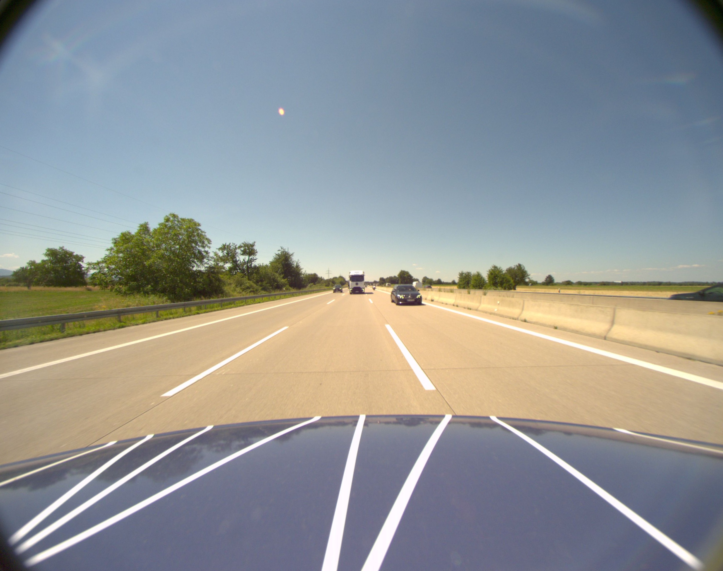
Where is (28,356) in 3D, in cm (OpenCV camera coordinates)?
(-879, 178, 668)

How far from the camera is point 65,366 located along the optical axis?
565 cm

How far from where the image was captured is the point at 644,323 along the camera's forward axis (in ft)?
18.4

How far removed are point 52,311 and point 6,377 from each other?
103ft

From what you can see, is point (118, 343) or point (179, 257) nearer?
point (118, 343)

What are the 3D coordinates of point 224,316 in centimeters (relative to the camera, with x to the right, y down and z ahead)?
(-801, 161, 1471)

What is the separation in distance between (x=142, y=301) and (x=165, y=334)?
1755cm

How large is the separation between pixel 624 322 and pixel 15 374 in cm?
1344

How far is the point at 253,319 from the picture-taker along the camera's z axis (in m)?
12.8

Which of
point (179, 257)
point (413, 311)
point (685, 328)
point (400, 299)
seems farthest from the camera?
point (179, 257)

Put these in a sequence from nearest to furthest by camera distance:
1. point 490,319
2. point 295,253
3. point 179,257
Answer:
point 490,319
point 179,257
point 295,253

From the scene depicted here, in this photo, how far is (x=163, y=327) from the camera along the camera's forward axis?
10991 mm

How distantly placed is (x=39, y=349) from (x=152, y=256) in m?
24.7

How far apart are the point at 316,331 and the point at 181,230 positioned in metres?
27.4

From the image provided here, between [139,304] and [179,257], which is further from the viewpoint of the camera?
[179,257]

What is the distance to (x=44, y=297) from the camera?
46245 mm

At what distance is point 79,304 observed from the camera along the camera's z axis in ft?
112

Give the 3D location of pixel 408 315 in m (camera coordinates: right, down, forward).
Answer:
(2.38, 1.40, 13.23)

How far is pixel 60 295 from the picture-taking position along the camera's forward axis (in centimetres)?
5075

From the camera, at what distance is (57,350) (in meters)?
7.28

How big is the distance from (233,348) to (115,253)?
33834 millimetres

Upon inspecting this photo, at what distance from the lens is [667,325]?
5222 millimetres

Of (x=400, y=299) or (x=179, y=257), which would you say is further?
(x=179, y=257)
